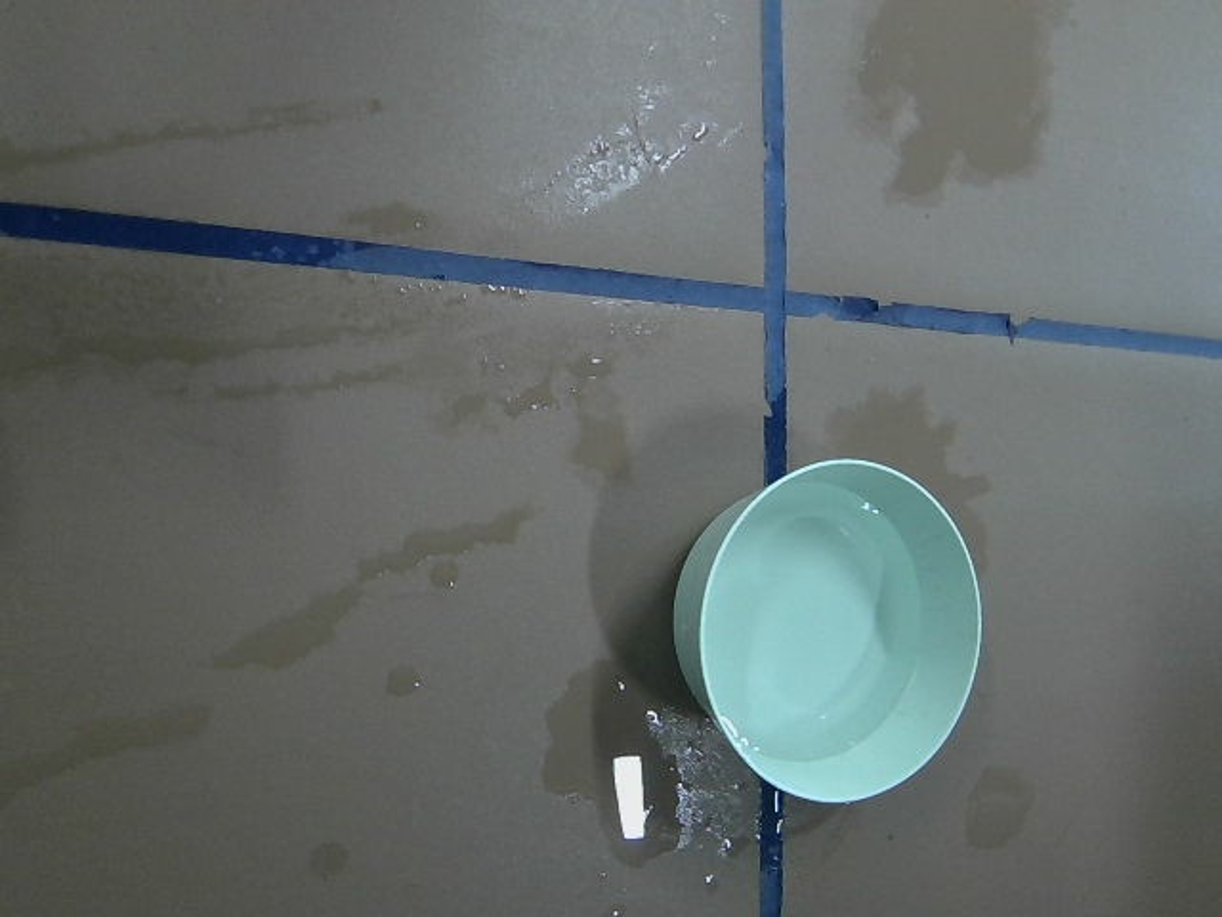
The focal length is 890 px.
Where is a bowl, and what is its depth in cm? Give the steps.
Position in the image: (829, 593)
Opposite edges: (759, 494), (917, 771)
Span in the image = sqrt((917 - 759)**2 + (771 - 494)**2) = 319 px
Actual span ~ 11.7 cm
Depth = focal length * actual span / span in the image = 890 * 11.7 / 319 = 32.6 cm
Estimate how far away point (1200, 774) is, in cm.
44.1
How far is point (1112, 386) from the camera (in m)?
0.426
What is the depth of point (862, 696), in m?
0.351
